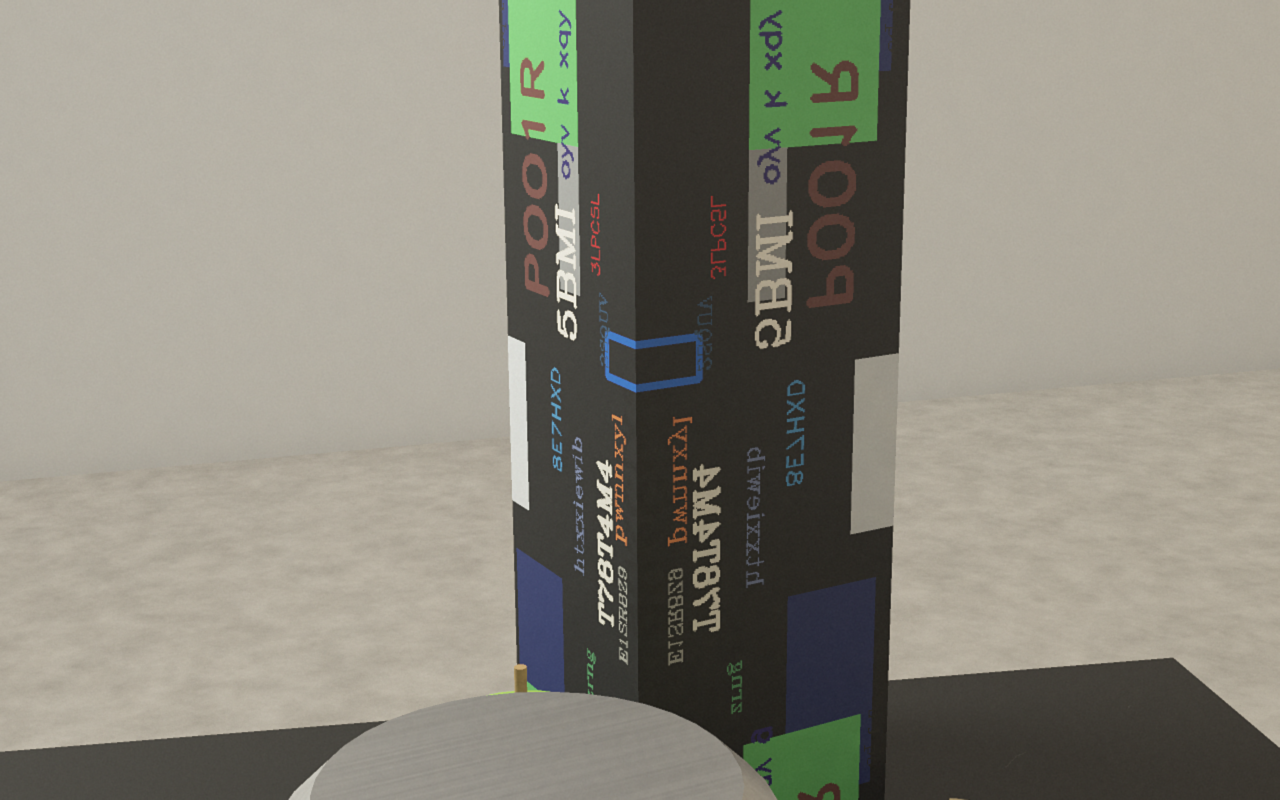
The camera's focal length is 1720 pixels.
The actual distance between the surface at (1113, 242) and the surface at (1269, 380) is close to 0.5 meters.
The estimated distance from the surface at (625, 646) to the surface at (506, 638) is 1.9 meters.
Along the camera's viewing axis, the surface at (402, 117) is 3.0 meters out.
